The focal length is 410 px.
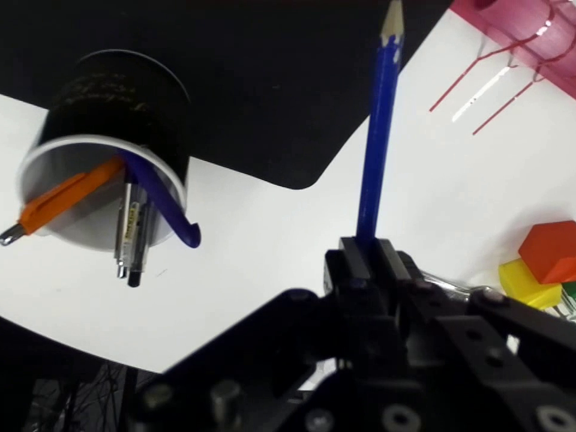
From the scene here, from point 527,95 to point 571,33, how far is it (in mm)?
63

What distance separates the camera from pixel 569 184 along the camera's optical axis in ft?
1.376

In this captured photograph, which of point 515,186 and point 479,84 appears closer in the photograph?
point 479,84

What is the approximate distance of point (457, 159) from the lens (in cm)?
37.6

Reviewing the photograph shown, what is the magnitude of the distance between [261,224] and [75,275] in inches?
8.04

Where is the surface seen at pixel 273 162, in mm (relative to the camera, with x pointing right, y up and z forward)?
(-12, 46, 349)

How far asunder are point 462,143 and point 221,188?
8.53 inches

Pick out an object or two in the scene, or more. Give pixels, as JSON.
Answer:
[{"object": "blue pencil", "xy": [379, 120]}]

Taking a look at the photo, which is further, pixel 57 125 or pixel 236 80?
pixel 236 80

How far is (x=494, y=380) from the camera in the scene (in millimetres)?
80

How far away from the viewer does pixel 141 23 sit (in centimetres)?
25.6

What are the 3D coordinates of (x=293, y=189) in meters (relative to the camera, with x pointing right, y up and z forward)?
(0.005, 0.024, 0.378)

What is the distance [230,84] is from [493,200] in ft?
0.969

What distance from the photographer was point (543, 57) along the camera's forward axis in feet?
0.950

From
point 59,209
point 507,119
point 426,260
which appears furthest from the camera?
point 426,260

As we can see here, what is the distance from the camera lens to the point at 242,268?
45.7cm

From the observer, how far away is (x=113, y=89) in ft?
0.754

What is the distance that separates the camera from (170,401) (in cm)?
8.3
